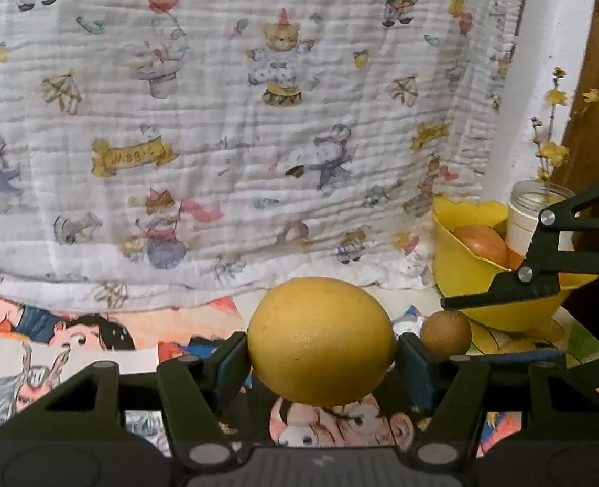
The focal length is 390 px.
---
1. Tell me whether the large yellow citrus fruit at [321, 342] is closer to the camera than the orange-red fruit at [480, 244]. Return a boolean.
True
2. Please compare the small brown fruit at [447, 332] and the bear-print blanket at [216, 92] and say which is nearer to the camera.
Pretty sure it's the small brown fruit.
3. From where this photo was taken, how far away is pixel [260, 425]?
266 mm from the camera.
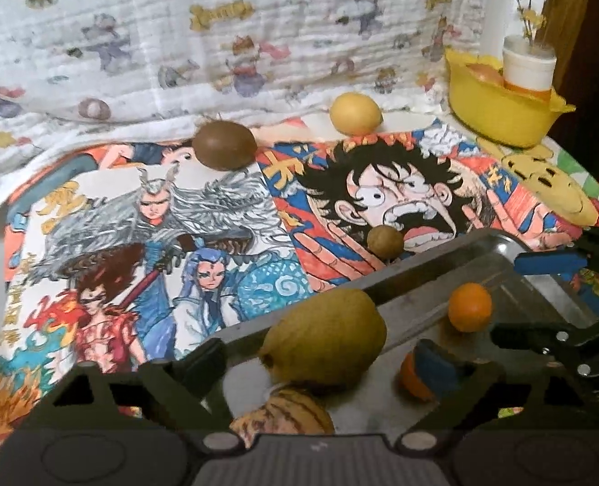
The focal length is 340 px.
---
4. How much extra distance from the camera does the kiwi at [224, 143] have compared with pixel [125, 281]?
By about 83 mm.
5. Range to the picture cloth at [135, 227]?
276 mm from the camera.
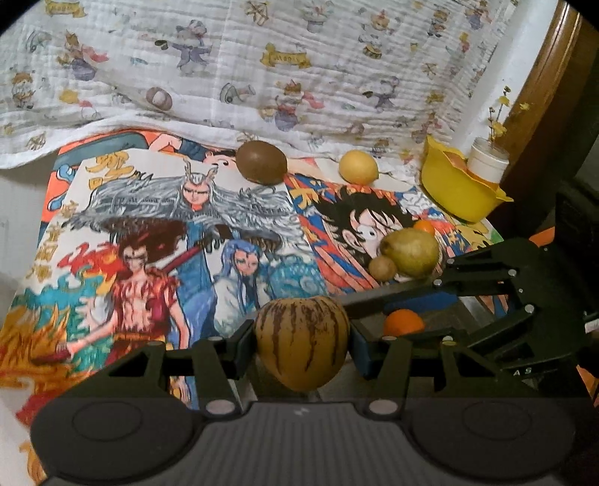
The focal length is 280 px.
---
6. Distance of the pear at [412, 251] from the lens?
Estimated at 272 mm.
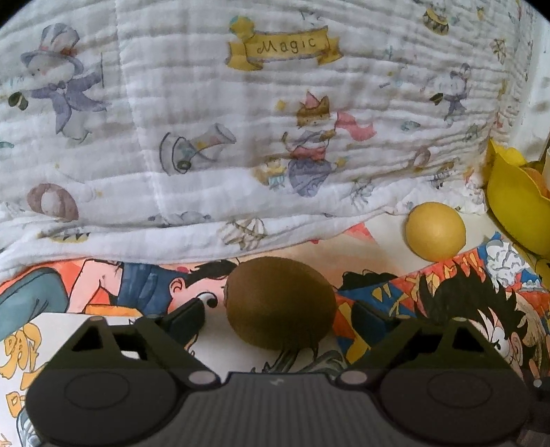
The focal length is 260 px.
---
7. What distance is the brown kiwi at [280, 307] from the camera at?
Roughly 123 mm from the viewpoint.
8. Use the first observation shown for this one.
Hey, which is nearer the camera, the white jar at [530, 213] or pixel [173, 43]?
Pixel [173, 43].
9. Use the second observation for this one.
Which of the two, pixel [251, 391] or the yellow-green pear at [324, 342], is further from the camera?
Pixel [251, 391] is further away.
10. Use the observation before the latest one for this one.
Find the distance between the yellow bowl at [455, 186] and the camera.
I'd estimate 445 mm.
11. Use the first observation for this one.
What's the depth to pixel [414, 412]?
Approximately 295 mm.
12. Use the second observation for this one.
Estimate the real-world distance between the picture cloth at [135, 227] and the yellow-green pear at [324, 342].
Looks like 205 mm.
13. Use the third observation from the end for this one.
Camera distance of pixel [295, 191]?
I'd estimate 317 mm.
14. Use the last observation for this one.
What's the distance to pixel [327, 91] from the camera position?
The depth is 149 mm.
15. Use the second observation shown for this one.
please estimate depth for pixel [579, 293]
Its depth is about 227 mm.
